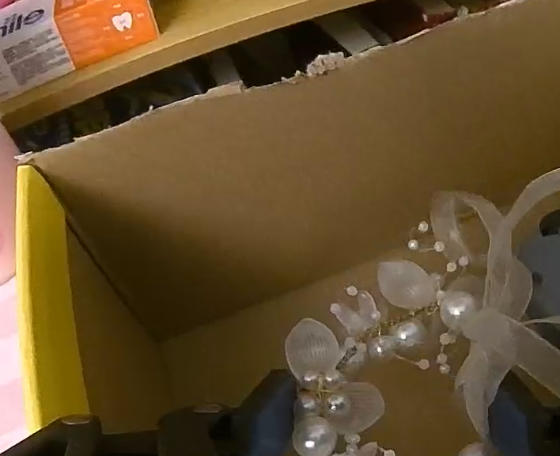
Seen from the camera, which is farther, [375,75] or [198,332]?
[198,332]

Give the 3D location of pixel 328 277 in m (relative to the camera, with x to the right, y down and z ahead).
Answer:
(0.022, 0.022, 0.265)

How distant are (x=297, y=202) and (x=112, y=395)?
0.10 metres

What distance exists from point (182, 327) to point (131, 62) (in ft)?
0.57

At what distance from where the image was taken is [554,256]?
0.16 meters

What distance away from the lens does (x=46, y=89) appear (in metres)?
0.34

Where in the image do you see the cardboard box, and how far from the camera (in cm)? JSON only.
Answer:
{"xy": [310, 184], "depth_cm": 21.6}

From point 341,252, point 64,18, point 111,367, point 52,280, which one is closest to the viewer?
point 52,280

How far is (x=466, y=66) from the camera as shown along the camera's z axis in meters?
0.20

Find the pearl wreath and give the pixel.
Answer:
(390,404)

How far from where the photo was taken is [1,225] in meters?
0.29

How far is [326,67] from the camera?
183mm

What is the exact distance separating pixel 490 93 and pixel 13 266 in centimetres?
26.0

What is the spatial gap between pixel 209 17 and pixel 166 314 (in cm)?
19.8

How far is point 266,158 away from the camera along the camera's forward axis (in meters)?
0.20

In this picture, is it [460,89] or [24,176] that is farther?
[460,89]

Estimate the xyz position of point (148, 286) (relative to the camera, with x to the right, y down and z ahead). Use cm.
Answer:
(-5.3, 2.3, 23.2)

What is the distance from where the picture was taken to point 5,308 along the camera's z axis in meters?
0.30

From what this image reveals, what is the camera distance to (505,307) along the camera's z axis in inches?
5.84
